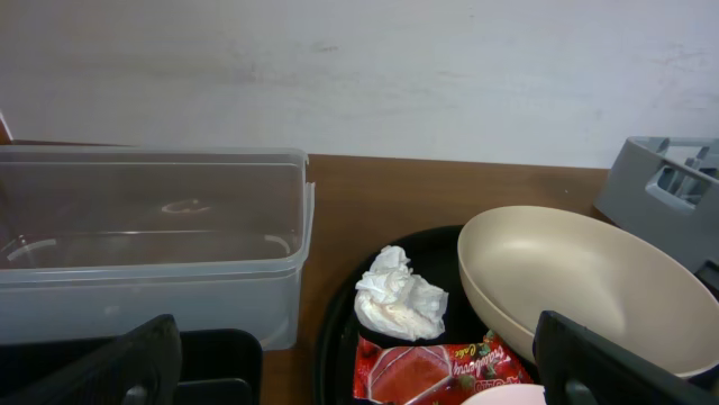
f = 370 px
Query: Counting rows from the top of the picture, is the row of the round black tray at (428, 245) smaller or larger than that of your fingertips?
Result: smaller
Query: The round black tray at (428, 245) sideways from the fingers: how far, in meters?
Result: right by 0.073 meters
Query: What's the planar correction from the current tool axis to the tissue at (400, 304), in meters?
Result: right by 0.030 meters, down by 0.132 meters
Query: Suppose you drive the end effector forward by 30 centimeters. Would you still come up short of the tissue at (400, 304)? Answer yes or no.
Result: no
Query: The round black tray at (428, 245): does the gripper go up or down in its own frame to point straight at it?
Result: down
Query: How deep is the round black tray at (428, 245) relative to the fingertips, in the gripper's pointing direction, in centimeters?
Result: around 27.5 centimeters
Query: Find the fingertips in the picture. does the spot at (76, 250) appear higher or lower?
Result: higher
